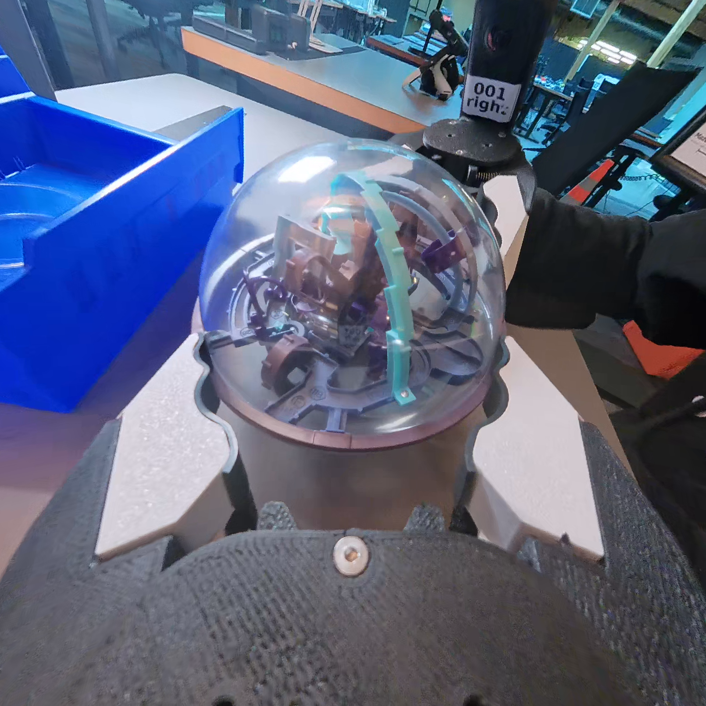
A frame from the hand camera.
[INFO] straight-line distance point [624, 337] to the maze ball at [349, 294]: 101.6 inches.
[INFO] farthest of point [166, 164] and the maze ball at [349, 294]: Point [166, 164].
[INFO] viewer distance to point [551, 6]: 6.6 inches.
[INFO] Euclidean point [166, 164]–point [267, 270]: 5.2 inches.
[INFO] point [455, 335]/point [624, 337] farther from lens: Point [624, 337].
